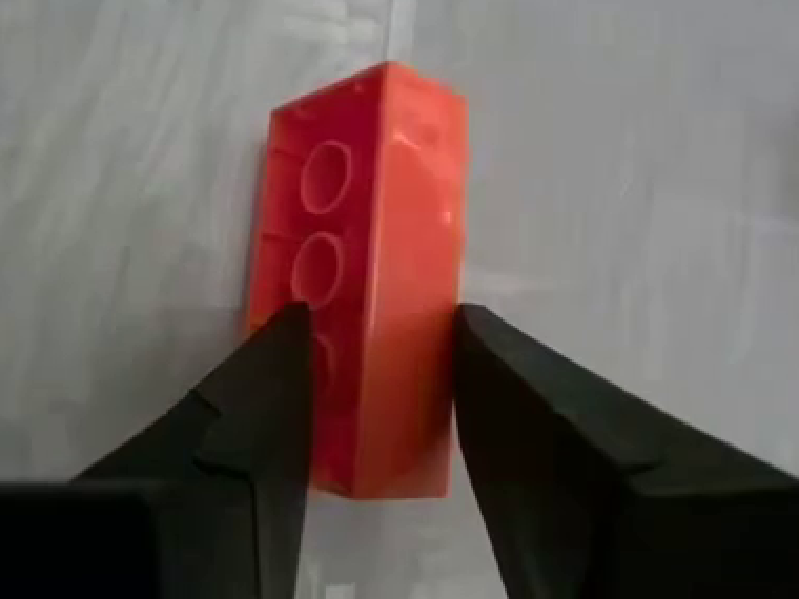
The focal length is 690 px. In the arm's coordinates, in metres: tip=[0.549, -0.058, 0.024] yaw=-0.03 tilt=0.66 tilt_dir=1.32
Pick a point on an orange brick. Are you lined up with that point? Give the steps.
Orange brick: pixel (358, 307)
Going straight down, the gripper lands at: (379, 340)
Offset right in the picture ≈ -0.006 m
Offset up in the picture ≈ 0.003 m
Picture right, in the arm's axes = (cos(yaw), sin(yaw)) = (cos(-0.03), sin(-0.03)) = (1.000, -0.030)
Picture up, in the arm's axes = (-sin(yaw), cos(yaw)) = (0.030, 1.000)
Move = offset right × picture right + offset up × picture up = -0.006 × (1.000, -0.030) + 0.003 × (0.030, 1.000) = (-0.006, 0.003) m
Goal = tip + move = (0.549, -0.058) + (-0.006, 0.003) = (0.543, -0.055) m
Length of the move = √((-0.006)² + 0.003²) = 0.007 m
Lined up (within 0.02 m)? 0.007 < 0.02, so yes
